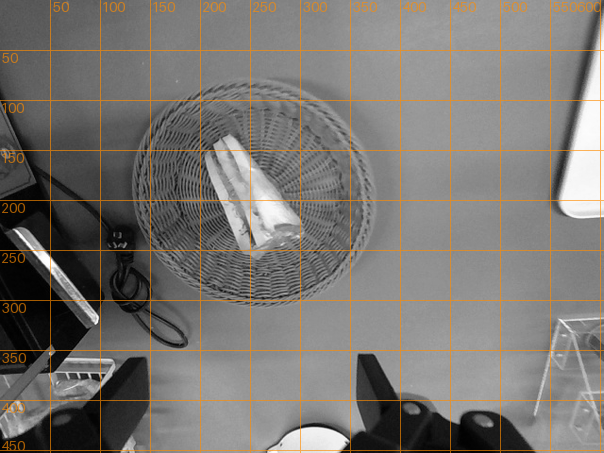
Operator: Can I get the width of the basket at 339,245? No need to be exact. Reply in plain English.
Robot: Probably around 0.29 m.
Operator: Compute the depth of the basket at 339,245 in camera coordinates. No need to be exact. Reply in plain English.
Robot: Approximately 0.48 m.
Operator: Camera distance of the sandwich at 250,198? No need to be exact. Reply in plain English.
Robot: Around 0.39 m.
